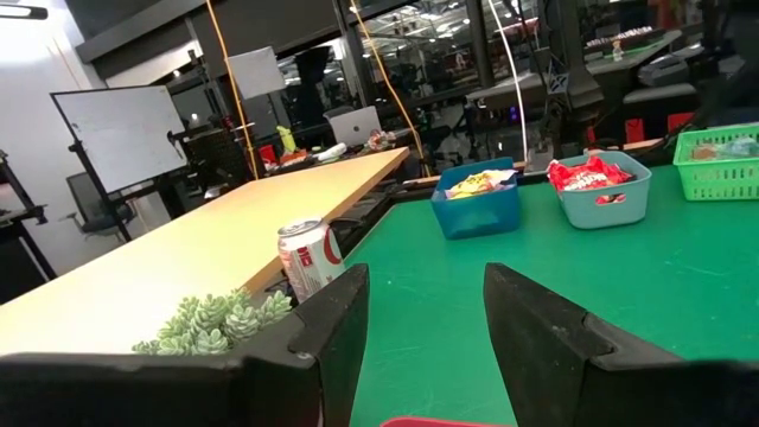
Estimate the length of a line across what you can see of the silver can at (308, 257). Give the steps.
Real size ≈ 6.2 cm
Edges: (285, 267), (337, 246)
Apparent size = √((337 - 285)² + (267 - 246)²) = 56 px
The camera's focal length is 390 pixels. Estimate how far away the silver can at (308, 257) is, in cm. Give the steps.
Depth = focal length · real size / apparent size = 390 · 6.2 / 56 = 43.2 cm
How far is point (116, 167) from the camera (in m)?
1.878
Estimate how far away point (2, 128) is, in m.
2.677
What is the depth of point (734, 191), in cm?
45.8
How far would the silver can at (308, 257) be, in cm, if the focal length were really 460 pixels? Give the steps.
Depth = focal length · real size / apparent size = 460 · 6.2 / 56 = 50.9 cm
